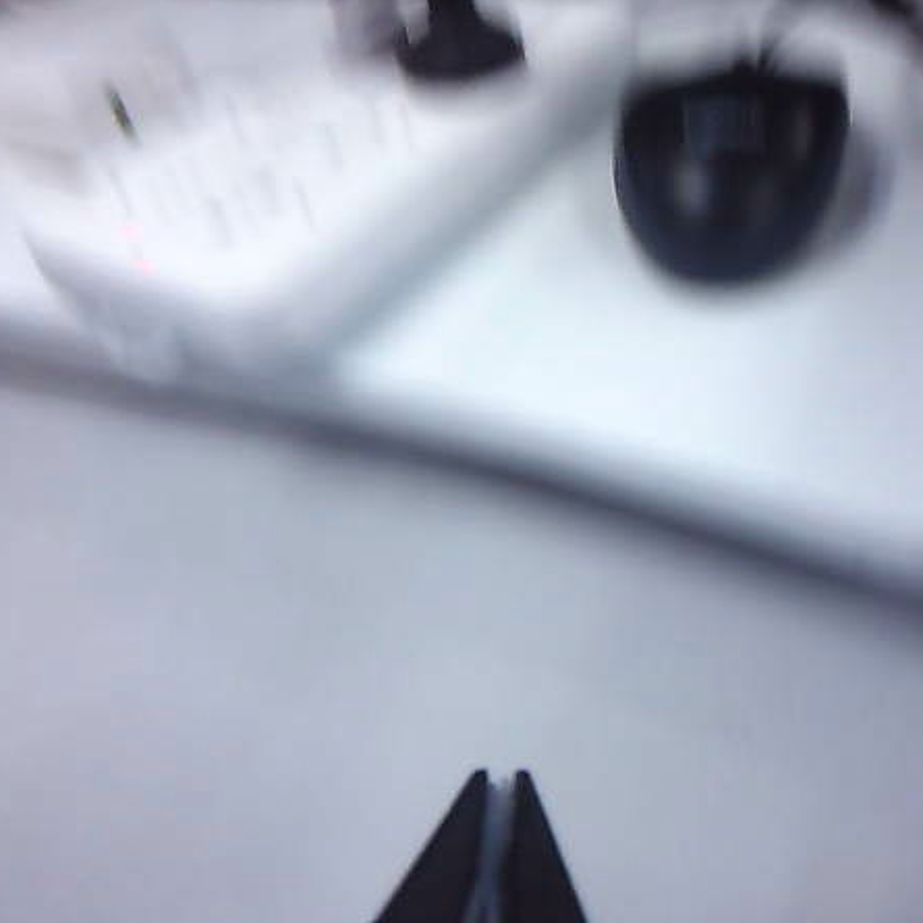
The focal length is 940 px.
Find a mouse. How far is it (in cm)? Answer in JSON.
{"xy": [731, 164], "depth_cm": 22.7}
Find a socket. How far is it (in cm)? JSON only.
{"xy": [305, 198], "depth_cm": 23.5}
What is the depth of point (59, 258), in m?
0.24
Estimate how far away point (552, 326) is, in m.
0.23
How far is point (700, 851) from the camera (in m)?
0.19
